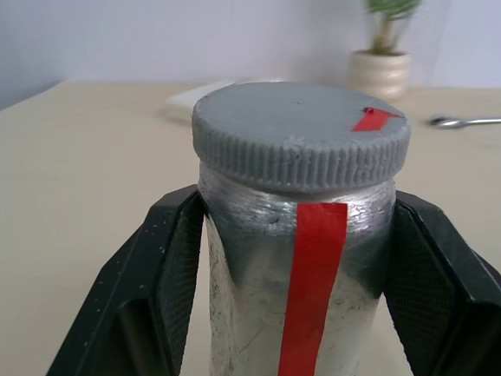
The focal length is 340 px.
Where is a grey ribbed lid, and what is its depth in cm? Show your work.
Position in the image: (284, 136)
Endpoints: (193, 136), (408, 136)
Size in the image = 408 - 193 = 215 px
Actual size ≈ 4.4 cm
Depth = focal length * actual size / size in the image = 340 * 4.4 / 215 = 7.0 cm
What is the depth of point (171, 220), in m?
0.074
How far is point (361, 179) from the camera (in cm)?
6.4
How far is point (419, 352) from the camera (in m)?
0.068
